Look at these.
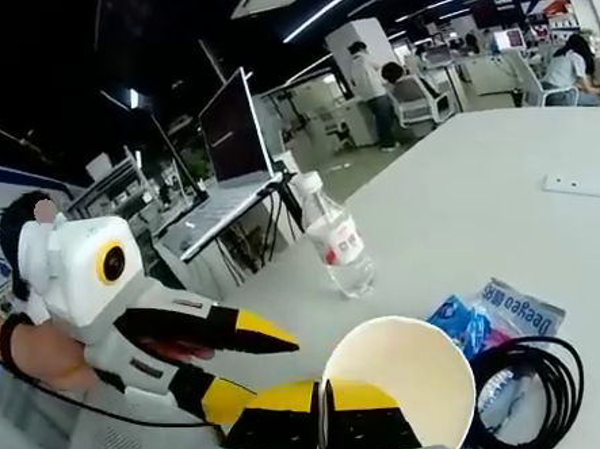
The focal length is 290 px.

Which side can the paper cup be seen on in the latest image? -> right
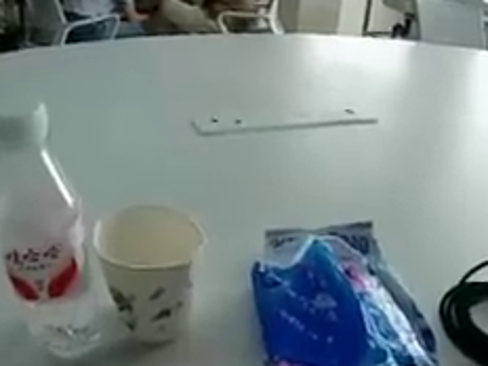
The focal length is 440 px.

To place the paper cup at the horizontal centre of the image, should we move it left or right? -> right
